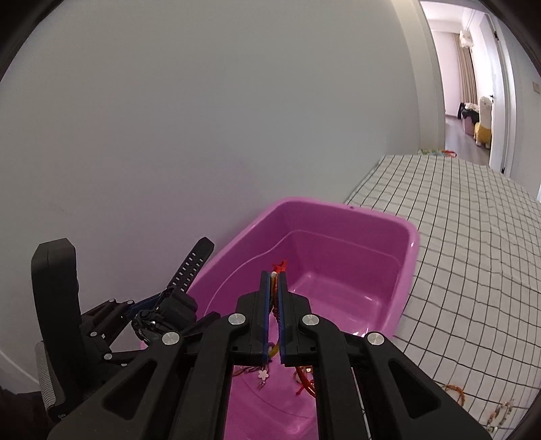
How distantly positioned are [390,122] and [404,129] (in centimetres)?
34.2

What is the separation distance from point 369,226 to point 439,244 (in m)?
0.278

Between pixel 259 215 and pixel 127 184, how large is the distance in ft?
0.730

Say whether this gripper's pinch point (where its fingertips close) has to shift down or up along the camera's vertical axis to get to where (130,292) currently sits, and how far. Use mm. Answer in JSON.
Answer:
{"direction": "down", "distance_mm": 58}

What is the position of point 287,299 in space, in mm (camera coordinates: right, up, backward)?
(8, -32, -94)

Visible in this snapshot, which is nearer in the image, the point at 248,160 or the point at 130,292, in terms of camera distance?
the point at 130,292

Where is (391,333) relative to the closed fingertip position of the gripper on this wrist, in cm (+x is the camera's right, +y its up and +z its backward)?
(11.0, -5.8, -2.1)

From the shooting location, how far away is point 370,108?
59.8cm

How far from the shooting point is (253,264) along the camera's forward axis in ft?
1.150

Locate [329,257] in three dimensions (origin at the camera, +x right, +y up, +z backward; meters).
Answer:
(0.117, -0.052, -0.402)

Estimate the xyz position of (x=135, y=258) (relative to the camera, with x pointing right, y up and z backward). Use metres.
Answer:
(-0.198, -0.039, -0.255)

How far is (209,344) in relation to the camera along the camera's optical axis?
0.204 ft

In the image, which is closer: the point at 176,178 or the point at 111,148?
the point at 111,148

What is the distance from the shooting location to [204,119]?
265 millimetres

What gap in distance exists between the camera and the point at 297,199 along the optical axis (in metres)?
0.374

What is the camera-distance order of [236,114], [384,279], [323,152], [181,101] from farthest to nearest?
[323,152], [384,279], [236,114], [181,101]

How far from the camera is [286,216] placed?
0.384 m

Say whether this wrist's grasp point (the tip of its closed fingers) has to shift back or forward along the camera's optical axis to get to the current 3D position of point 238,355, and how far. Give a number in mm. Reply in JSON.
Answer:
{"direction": "back", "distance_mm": 64}

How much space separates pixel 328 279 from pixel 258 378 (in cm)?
25.2

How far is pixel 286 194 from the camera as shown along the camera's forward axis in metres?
0.433

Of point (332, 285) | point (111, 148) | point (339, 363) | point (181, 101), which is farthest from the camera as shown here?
point (332, 285)

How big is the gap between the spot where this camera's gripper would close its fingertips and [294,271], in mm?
313

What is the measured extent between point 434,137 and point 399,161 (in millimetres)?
1335

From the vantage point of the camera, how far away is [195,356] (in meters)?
0.063

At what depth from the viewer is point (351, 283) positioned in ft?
1.292

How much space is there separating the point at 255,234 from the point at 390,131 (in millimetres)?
867

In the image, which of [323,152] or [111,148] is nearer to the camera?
[111,148]
